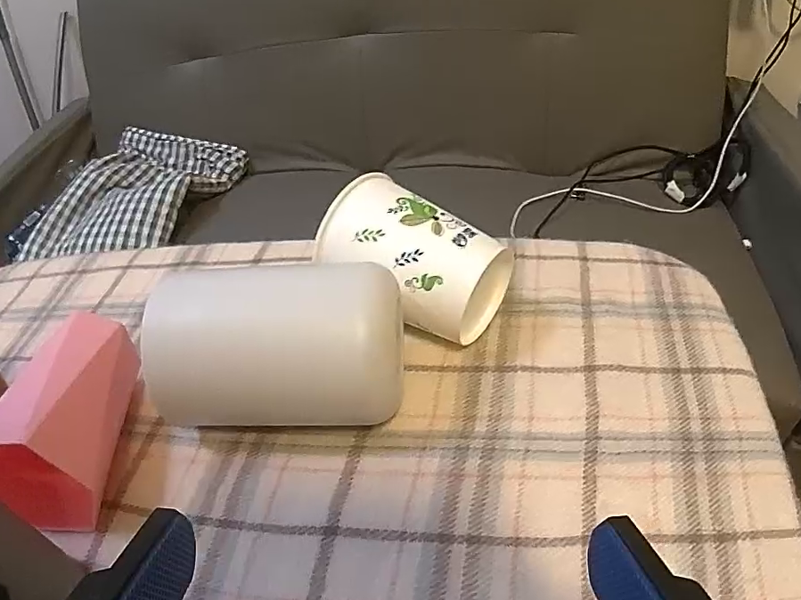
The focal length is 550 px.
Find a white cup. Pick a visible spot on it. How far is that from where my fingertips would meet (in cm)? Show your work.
Where the fingertips would meet: at (397, 518), depth ≈ 12.9 cm
White cup: at (450, 268), depth ≈ 24.1 cm
Ahead = object depth − fingertip depth = 24.1 − 12.9 = 11.2 cm
Right of the fingertips ≈ 2.5 cm
Down from the fingertips ≈ -8.0 cm
Straight-line distance = √(ahead² + right² + down²) = √(11.2² + 2.5² + (-8.0)²) = 14.0 cm
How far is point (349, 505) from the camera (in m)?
0.218
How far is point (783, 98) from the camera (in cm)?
75.9
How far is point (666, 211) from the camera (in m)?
0.722
